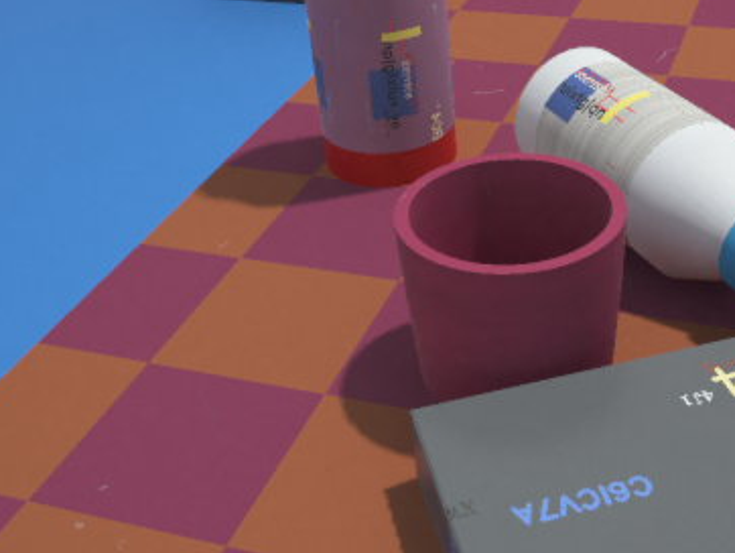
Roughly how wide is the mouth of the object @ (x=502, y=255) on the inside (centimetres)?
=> 5.6 cm
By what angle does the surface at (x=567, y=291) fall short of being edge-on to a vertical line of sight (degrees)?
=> 3°
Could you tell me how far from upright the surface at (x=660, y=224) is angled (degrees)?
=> 9°
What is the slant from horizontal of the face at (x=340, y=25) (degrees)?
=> 90°
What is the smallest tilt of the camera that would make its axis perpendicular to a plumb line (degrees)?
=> 34°
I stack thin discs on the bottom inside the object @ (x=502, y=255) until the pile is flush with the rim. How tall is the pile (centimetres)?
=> 5.1 cm
